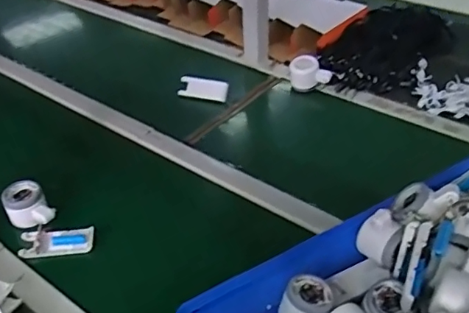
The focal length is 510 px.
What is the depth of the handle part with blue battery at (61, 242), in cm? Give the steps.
Edges: (19, 249), (94, 243)
Physical size ≈ 11.1 cm
Size in the image = √((94 - 19)² + (249 - 243)²) = 75 px
Distance from the camera = focal length · physical size / size in the image = 510 · 11.1 / 75 = 75.5 cm
